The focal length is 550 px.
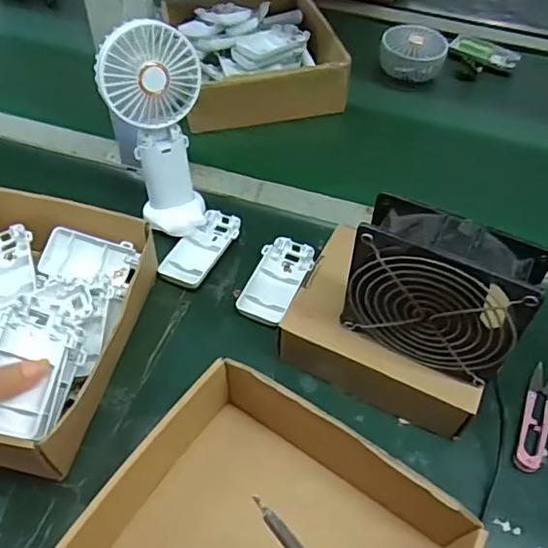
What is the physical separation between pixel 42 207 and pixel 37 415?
0.22 metres

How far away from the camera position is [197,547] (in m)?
0.40

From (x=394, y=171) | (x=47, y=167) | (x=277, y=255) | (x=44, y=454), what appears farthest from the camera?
(x=394, y=171)

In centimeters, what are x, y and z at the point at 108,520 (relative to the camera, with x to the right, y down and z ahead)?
(-11.7, 17.5, 38.8)

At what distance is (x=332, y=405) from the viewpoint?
1.510 feet

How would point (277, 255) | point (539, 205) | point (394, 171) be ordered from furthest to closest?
point (394, 171), point (539, 205), point (277, 255)

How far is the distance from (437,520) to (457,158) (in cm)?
55.5

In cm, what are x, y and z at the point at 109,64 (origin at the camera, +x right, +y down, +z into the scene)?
(-13.6, -17.4, 45.4)

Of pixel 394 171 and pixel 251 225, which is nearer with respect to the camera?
pixel 251 225

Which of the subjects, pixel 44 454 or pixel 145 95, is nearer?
pixel 44 454

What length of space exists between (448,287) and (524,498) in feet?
0.62

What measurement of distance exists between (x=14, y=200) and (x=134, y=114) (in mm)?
142

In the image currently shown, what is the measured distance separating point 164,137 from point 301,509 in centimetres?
34.7

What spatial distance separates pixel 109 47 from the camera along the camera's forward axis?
17.57 inches

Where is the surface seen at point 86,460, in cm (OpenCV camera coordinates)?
(-14.4, 14.3, 42.1)

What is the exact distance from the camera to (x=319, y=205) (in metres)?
0.58

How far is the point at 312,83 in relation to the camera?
664 mm

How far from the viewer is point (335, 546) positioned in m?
0.41

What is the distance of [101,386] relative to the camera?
0.43 m

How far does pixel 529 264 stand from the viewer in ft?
1.14

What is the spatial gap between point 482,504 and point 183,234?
35.2 cm

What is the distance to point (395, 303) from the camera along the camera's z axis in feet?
1.28

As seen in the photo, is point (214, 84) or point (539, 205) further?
point (539, 205)
